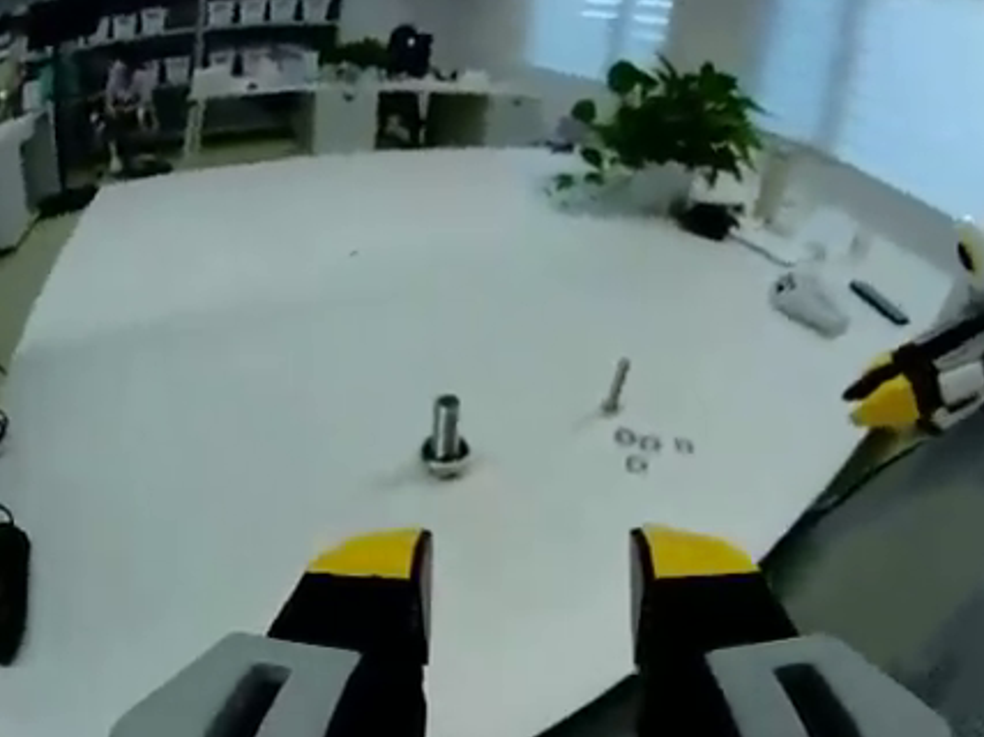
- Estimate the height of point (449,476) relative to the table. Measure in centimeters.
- approximately 0.0 centimeters
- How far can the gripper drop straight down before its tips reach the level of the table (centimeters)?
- approximately 18.7 centimeters
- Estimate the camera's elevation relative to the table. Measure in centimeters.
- approximately 29.3 centimeters
